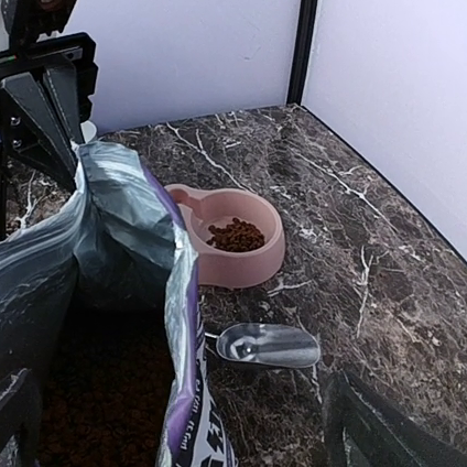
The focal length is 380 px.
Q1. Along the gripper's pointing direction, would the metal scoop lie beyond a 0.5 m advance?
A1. no

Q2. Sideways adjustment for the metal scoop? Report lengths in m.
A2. right 0.083 m

